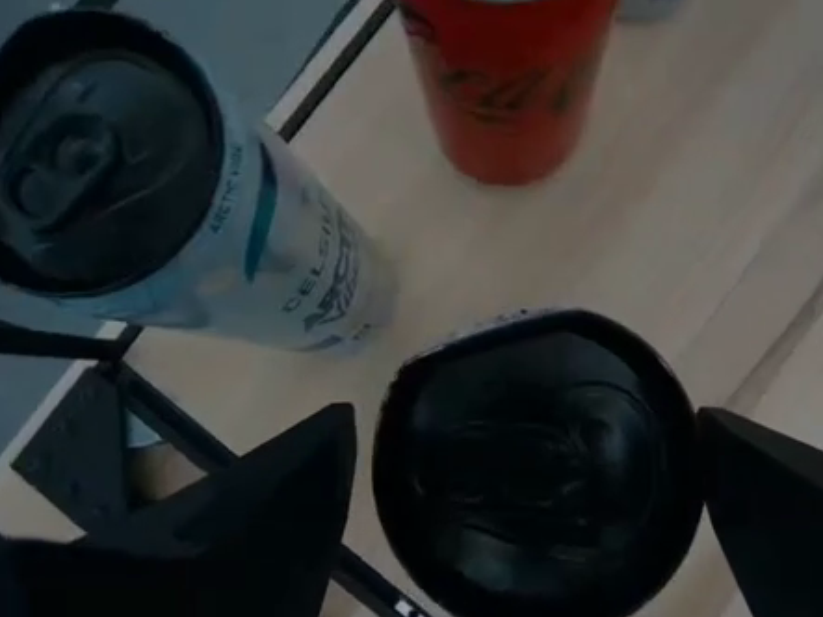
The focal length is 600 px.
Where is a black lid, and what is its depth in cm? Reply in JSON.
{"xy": [80, 134], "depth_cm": 10.9}
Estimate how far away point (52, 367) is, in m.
1.188
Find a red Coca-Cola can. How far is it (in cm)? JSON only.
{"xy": [506, 47], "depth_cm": 15.3}
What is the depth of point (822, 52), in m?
0.261
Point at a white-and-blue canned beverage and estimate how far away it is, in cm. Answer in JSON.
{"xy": [134, 205], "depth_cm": 10.9}
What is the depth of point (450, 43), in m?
0.156
